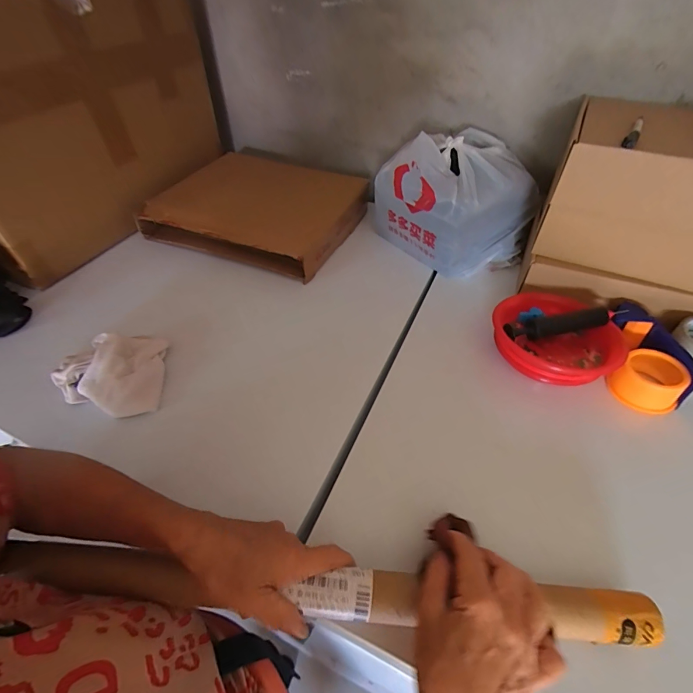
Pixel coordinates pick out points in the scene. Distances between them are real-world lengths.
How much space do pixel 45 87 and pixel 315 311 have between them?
0.552 m

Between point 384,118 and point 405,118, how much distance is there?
0.142 feet

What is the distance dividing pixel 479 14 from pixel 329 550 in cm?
82.4

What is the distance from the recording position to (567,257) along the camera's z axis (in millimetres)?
555

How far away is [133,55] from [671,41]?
860mm

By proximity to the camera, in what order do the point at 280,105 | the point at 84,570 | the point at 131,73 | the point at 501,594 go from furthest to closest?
the point at 280,105
the point at 131,73
the point at 84,570
the point at 501,594

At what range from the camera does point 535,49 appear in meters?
0.623

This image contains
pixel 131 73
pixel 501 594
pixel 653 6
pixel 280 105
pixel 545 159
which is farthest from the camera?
pixel 280 105

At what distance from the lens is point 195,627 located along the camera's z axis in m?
0.323

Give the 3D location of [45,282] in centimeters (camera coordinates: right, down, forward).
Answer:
(-51.5, -11.0, 63.5)

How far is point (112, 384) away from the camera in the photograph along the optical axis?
460 millimetres

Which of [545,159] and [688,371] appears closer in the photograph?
[688,371]

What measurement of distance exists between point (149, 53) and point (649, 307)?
3.061ft

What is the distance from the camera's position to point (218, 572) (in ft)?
0.881

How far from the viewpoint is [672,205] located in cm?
45.5

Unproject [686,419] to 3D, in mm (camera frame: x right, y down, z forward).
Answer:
(434, 93, 474)

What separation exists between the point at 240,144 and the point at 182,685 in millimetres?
1032

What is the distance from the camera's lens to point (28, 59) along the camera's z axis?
0.549 metres

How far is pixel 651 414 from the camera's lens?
0.480 meters

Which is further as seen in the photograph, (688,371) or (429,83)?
(429,83)

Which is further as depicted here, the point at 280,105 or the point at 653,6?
the point at 280,105

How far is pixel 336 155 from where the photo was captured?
952mm

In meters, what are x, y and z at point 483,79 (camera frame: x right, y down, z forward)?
(0.250, -0.489, 0.679)
